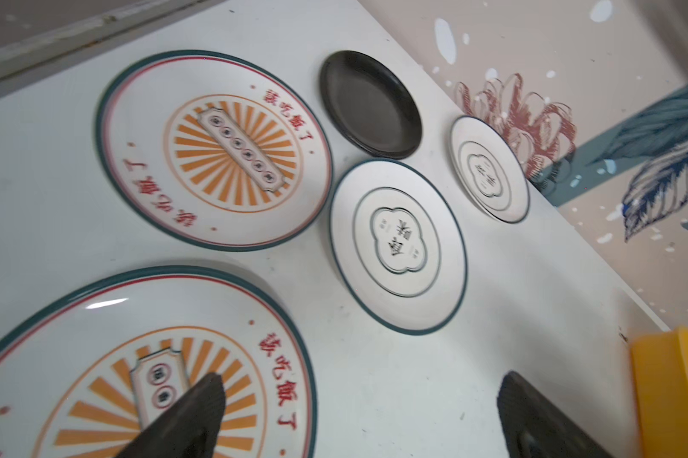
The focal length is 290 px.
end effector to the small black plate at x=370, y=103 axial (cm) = 34
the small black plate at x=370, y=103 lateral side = right
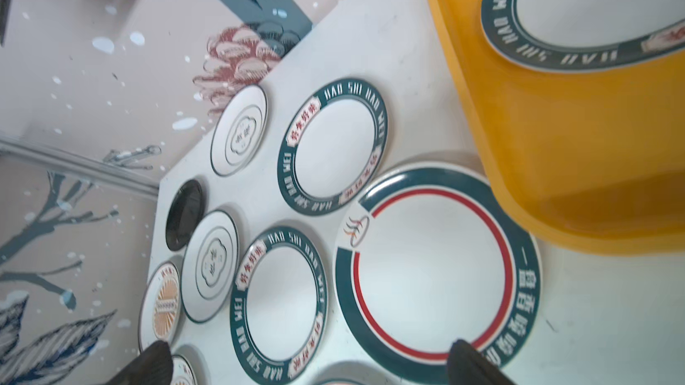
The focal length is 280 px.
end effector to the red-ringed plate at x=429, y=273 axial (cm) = 14
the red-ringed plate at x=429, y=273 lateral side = right
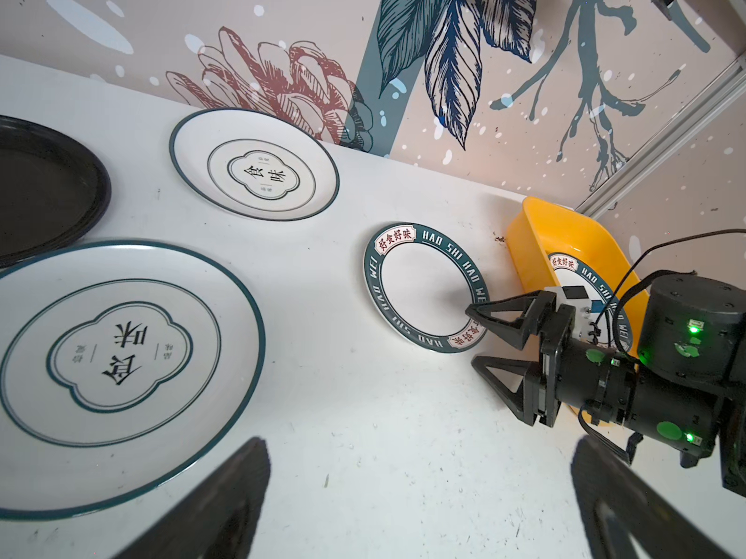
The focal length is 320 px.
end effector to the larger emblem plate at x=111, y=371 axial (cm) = 11
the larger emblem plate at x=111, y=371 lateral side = left
